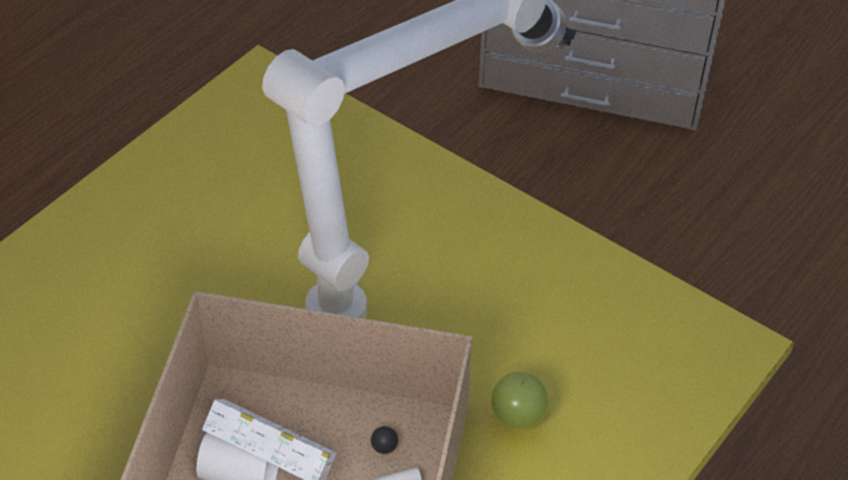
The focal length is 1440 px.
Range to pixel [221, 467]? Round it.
Looking through the camera, pixel [221, 467] is about 2.0 meters away.
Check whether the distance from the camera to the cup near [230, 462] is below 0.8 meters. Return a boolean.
false
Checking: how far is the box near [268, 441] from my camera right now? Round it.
The box near [268, 441] lies at roughly 1.9 meters from the camera.
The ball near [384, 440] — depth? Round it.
The estimated depth of the ball near [384, 440] from the camera is 2.0 meters.
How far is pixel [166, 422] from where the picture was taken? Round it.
Pixel [166, 422] has a depth from the camera of 2.0 meters.
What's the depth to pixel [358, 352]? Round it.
From where the picture was taken, pixel [358, 352] is about 2.1 meters away.
